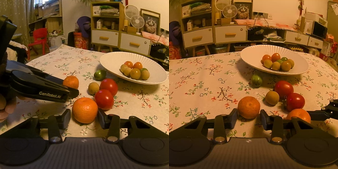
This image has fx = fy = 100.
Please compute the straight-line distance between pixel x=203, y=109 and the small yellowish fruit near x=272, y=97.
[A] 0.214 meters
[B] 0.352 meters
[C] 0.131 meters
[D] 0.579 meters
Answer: C
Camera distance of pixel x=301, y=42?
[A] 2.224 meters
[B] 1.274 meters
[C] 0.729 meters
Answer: B
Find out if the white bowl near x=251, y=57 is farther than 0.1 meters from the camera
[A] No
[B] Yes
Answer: B
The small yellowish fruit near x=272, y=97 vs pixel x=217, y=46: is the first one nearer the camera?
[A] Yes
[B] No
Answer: A
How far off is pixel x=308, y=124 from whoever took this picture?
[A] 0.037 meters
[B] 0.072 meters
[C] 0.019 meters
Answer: B
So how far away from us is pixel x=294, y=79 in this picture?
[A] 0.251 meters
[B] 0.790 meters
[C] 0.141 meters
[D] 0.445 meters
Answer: A
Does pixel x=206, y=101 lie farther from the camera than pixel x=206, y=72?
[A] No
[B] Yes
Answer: A
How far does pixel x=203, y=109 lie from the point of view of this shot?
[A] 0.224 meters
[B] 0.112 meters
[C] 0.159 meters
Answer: C
